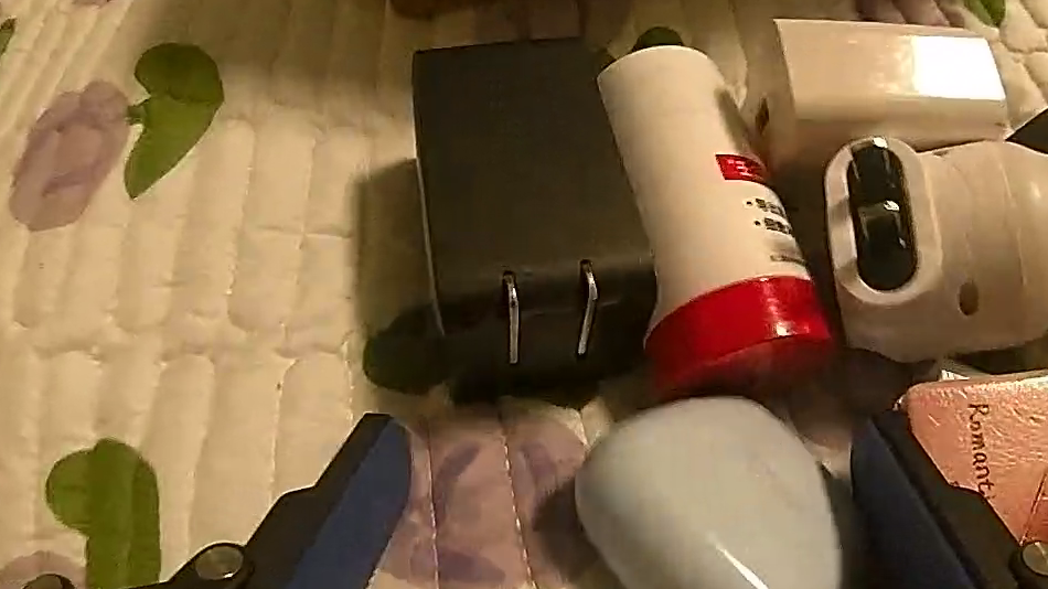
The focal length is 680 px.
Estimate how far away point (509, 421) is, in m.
0.122
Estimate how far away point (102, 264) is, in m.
0.121
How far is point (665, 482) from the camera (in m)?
0.093
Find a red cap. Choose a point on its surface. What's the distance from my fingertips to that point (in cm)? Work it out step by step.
Where the fingertips would meet: at (625, 423), depth ≈ 13.1 cm
Red cap: at (761, 329), depth ≈ 11.4 cm
Ahead = object depth − fingertip depth = 11.4 − 13.1 = -1.7 cm
Right of the fingertips ≈ 2.3 cm
Down from the fingertips ≈ -2.1 cm
Distance = √(ahead² + right² + down²) = √((-1.7)² + 2.3² + (-2.1)²) = 3.5 cm
